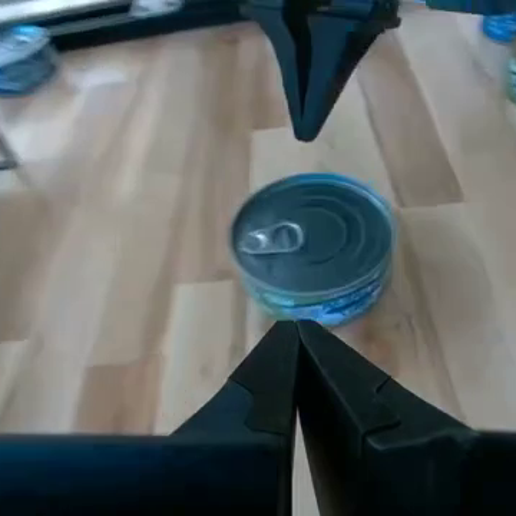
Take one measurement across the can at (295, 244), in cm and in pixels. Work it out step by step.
Real size ≈ 8.2 cm
Opposite edges: (229, 236), (389, 257)
Size in the image = √((389 - 229)² + (257 - 236)²) = 161 px
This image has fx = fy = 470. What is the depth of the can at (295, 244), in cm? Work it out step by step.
Distance from the camera = focal length × real size / size in the image = 470 × 8.2 / 161 = 23.9 cm
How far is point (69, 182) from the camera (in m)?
0.36
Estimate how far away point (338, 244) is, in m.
0.23
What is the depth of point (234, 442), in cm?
3.4
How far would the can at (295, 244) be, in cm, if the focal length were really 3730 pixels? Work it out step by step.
Distance from the camera = focal length × real size / size in the image = 3730 × 8.2 / 161 = 190.0 cm
